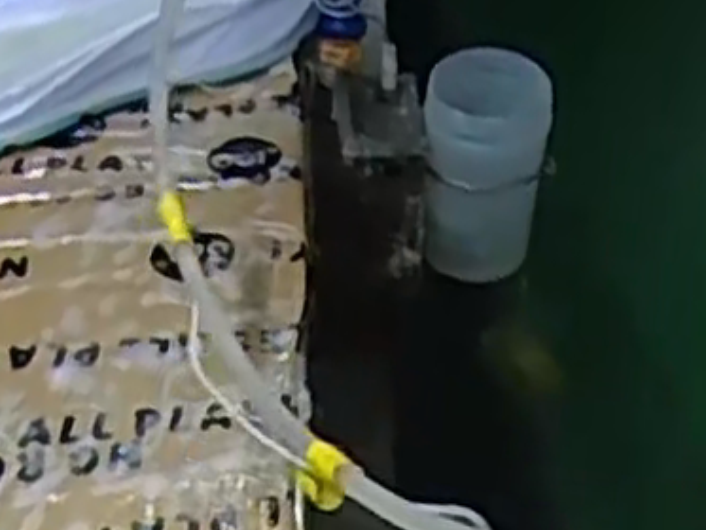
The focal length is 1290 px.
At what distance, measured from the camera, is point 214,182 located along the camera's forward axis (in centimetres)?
59.3

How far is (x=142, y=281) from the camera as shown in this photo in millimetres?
535

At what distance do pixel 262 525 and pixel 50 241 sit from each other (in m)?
0.187

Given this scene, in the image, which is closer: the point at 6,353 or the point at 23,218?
the point at 6,353

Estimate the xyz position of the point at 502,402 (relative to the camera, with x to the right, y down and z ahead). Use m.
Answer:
(0.112, 0.103, 0.968)

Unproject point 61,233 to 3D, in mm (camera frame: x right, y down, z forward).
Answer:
(-123, -14, 565)

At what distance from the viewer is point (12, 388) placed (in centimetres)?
49.0

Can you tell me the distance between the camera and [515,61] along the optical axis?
0.762 meters

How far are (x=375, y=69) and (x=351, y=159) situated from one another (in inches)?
2.77

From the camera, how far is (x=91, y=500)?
1.474ft

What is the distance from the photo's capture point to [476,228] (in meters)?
0.766

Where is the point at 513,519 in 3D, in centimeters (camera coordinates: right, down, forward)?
(12.8, 20.1, 102.2)

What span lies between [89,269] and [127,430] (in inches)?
3.66

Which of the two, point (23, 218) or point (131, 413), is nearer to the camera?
point (131, 413)

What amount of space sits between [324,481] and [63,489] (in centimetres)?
13.6

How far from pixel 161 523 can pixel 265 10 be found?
298 millimetres

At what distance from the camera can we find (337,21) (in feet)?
2.176

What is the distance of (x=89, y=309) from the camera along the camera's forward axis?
0.525 meters

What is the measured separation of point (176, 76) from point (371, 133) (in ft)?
0.443

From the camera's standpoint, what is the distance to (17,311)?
1.719ft
